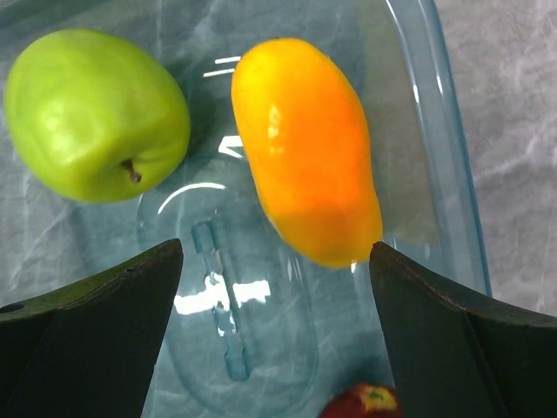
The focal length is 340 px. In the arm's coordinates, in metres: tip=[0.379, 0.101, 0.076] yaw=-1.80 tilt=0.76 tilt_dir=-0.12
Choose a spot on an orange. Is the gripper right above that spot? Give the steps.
Orange: at (306, 152)
Spot straight below the gripper: (278, 240)
Gap right in the picture: about 0.014 m
Gap up in the picture: about 0.041 m
Picture right, in the arm's axes = (cos(yaw), sin(yaw)) = (cos(-1.80), sin(-1.80)) = (-0.227, -0.974)
Picture up, in the arm's axes = (-sin(yaw), cos(yaw)) = (0.974, -0.227)
Move = gap right * picture right + gap up * picture up = 0.014 * (-0.227, -0.974) + 0.041 * (0.974, -0.227) = (0.037, -0.023) m
New position = tip + move = (0.379, 0.101) + (0.037, -0.023) = (0.416, 0.078) m
Distance to move = sqrt(0.037^2 + (-0.023)^2) = 0.044 m
Lined up (within 0.02 m)? 0.044 >= 0.02, so no
